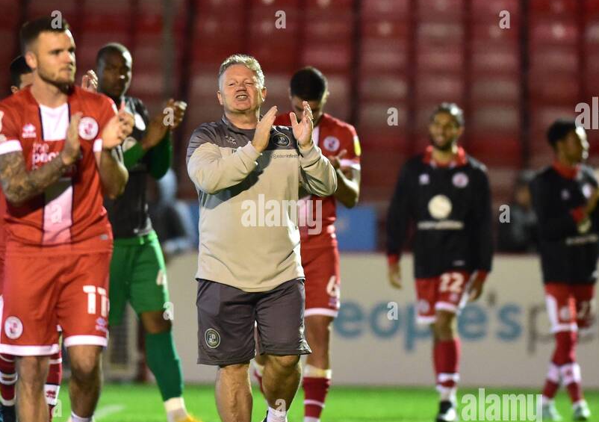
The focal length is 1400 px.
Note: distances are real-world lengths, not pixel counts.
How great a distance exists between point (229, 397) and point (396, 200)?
3884mm

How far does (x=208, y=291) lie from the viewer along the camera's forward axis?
6.40 m

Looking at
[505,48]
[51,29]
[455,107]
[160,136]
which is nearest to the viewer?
[51,29]

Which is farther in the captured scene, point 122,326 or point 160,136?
point 122,326

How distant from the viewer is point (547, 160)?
59.2 ft

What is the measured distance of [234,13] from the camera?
2000 centimetres

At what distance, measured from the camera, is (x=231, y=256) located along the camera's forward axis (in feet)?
20.9

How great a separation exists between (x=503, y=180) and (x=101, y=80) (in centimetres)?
1060

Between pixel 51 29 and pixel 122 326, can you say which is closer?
pixel 51 29

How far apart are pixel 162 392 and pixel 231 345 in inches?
76.9

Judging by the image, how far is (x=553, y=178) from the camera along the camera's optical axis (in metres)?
10.3

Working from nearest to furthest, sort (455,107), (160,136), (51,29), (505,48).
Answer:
(51,29) < (160,136) < (455,107) < (505,48)

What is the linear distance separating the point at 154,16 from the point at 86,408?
584 inches

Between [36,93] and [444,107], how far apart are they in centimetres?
471

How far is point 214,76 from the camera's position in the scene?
745 inches

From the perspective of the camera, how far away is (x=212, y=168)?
20.2 feet

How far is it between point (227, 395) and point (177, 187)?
11644 mm

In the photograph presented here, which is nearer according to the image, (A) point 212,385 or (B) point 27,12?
(A) point 212,385

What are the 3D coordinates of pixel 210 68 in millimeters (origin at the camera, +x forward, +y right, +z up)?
(19078, -1212, 1936)

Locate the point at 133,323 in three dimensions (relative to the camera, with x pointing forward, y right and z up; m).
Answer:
(13.87, -1.65, -1.11)

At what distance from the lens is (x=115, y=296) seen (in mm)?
7907

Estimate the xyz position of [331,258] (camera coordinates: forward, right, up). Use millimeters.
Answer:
(7940, 184, -271)

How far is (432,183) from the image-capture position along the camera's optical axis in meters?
9.90
